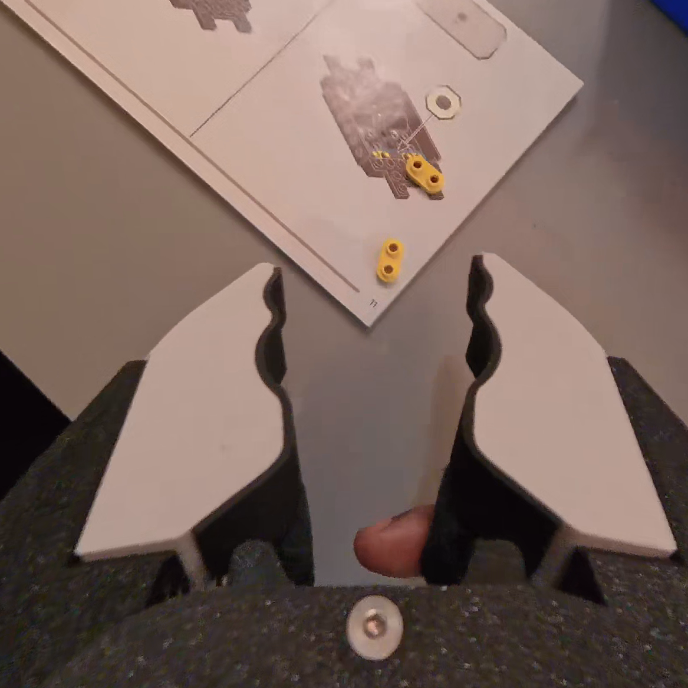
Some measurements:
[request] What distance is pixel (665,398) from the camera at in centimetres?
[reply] 17.1 centimeters
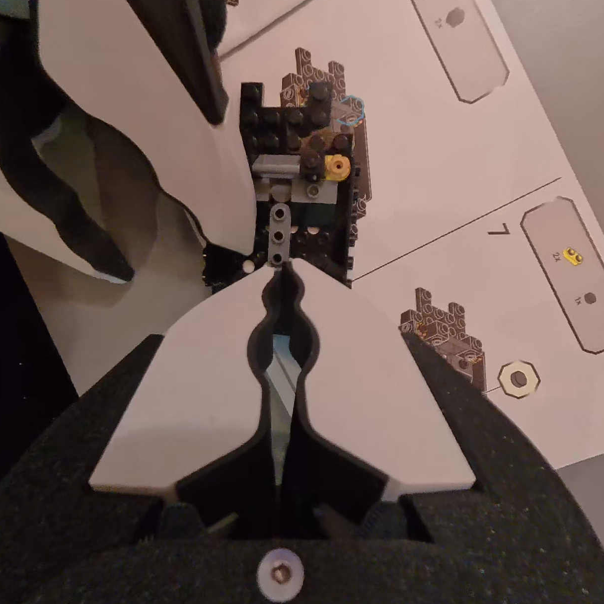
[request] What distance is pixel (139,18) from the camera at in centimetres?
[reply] 8.0 centimeters
